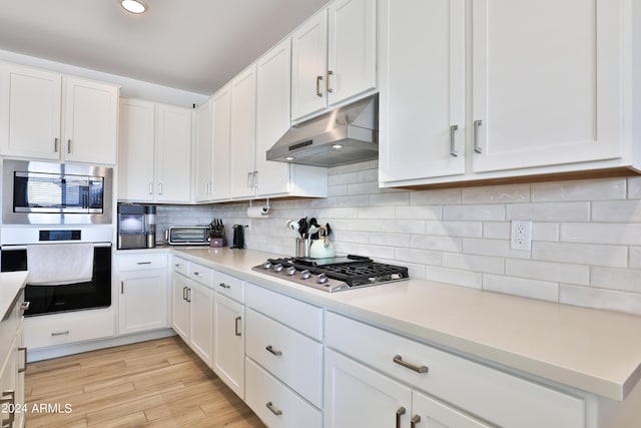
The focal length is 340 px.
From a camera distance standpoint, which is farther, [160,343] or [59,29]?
[160,343]

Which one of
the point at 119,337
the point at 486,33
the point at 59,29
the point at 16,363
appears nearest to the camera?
the point at 486,33

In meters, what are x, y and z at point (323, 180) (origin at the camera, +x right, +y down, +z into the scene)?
(0.02, -0.23, 2.36)

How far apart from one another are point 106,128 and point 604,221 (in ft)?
11.7

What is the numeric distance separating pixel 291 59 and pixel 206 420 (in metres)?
2.27

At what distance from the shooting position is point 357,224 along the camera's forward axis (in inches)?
83.9

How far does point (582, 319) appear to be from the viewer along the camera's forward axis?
3.50 feet

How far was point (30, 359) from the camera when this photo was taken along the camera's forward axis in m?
2.86

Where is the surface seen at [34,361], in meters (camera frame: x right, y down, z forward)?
(-2.39, 1.23, 2.88)

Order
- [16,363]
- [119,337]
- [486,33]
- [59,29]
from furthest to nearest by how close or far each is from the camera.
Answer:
[119,337] → [59,29] → [16,363] → [486,33]

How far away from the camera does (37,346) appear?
109 inches

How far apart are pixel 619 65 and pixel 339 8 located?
1.34m

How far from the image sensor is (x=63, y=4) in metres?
2.35

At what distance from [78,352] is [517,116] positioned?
147 inches

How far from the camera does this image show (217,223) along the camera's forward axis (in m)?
3.78

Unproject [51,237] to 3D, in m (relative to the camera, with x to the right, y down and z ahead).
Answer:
(-2.22, 0.19, 2.84)

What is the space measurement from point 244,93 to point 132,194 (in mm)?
1648

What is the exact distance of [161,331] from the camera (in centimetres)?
346

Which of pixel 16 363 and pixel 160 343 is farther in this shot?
pixel 160 343

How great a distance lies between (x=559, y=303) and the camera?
1.26m

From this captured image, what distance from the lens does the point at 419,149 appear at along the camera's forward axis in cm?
140

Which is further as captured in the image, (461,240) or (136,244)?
(136,244)

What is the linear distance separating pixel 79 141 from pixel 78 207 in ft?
1.89
